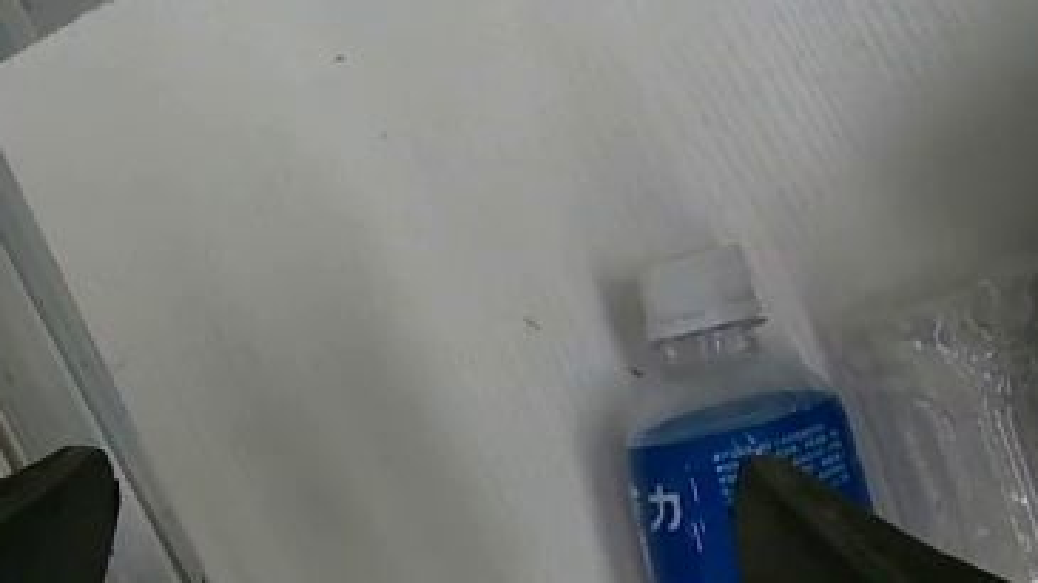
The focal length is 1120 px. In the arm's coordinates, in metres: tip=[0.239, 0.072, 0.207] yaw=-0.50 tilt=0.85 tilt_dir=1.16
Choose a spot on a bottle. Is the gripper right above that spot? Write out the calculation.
Bottle: at (720, 399)
Going straight down, the gripper lands at: (513, 380)
Error right in the picture: about 0.058 m
Error up in the picture: about -0.002 m
Picture right, in the arm's axes = (cos(yaw), sin(yaw)) = (cos(-0.50), sin(-0.50)) = (0.878, -0.479)
Picture up, in the arm's axes = (-sin(yaw), cos(yaw)) = (0.479, 0.878)
Move = error right * picture right + error up * picture up = 0.058 * (0.878, -0.479) + (-0.002) * (0.479, 0.878) = (0.050, -0.030) m
Goal = tip + move = (0.239, 0.072) + (0.050, -0.030) = (0.289, 0.042) m
Length of the move = sqrt(0.050^2 + (-0.030)^2) = 0.058 m
Lined up (within 0.02 m)? 0.058 >= 0.02, so no
